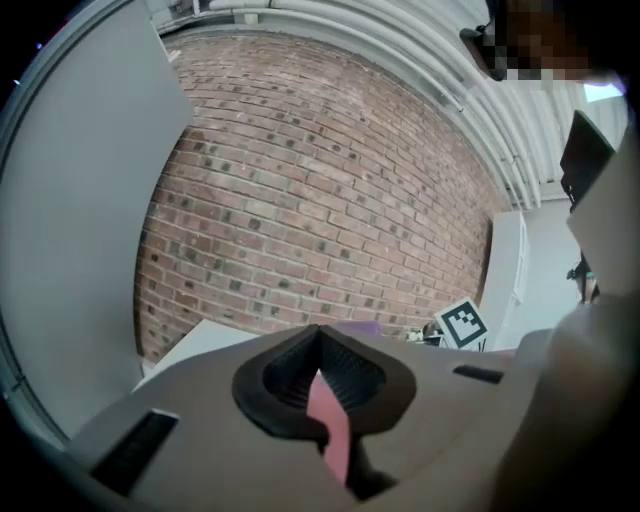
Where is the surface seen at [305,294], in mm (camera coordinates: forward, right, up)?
(569, -49, -156)

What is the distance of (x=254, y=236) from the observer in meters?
0.513

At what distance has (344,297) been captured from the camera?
610 millimetres

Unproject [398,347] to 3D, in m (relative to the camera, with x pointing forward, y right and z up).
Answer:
(0.070, 0.044, -0.052)

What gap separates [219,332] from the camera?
0.444 meters

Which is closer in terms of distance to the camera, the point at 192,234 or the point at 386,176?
the point at 192,234

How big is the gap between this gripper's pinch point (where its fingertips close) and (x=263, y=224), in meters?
0.483

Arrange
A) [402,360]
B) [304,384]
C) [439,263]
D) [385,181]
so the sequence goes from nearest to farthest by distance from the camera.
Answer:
[402,360] → [304,384] → [385,181] → [439,263]

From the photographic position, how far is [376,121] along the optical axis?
0.598 meters

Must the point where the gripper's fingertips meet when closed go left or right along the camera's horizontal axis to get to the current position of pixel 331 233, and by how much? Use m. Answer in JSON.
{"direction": "right", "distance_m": 0.043}

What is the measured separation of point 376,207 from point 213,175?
2.201 ft

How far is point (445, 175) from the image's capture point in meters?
0.734

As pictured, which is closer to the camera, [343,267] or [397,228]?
[343,267]

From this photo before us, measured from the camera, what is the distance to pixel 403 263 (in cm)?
67.4

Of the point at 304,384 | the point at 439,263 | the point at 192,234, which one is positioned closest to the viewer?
the point at 304,384

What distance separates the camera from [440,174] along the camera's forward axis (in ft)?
2.364

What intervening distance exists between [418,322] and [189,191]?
1272 millimetres

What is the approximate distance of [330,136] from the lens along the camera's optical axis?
0.551 metres

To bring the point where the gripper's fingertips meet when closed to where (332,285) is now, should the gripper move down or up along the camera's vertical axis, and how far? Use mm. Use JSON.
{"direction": "down", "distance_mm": 72}

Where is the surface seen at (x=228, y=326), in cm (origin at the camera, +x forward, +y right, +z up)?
(50.1, -34.6, -28.0)

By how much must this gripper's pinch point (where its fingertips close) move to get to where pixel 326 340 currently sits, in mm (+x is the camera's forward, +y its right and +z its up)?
(-16, -2, -5)

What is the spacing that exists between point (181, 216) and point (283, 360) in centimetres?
64.9

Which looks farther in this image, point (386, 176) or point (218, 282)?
point (386, 176)

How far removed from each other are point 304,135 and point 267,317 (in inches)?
29.38

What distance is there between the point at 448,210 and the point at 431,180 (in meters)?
0.225

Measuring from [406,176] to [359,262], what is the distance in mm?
512

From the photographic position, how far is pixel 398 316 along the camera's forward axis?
692 millimetres
